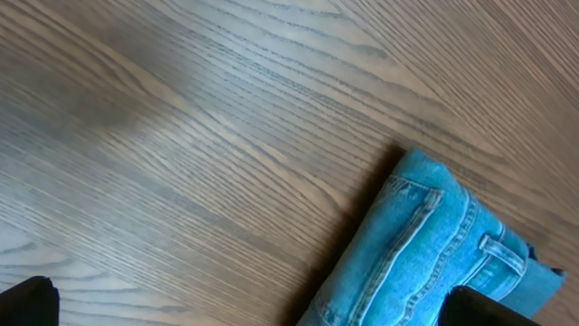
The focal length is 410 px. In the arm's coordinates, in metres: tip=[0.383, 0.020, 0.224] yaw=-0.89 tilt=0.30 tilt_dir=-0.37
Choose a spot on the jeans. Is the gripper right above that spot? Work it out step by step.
Jeans: at (432, 244)
Where the gripper would land: (173, 111)
Offset right in the picture ≈ 0.206 m
Offset up in the picture ≈ -0.111 m
Picture right, in the arm's axes = (cos(yaw), sin(yaw)) = (cos(-0.89), sin(-0.89)) = (0.629, -0.777)
Picture up, in the arm's axes = (-sin(yaw), cos(yaw)) = (0.777, 0.629)
Move = offset right × picture right + offset up × picture up = 0.206 × (0.629, -0.777) + (-0.111) × (0.777, 0.629) = (0.043, -0.230) m
New position = tip + move = (0.383, 0.020) + (0.043, -0.230) = (0.426, -0.210) m
Length of the move = √(0.043² + (-0.230)²) = 0.234 m
Lined up (within 0.02 m)? 0.234 ≥ 0.02, so no
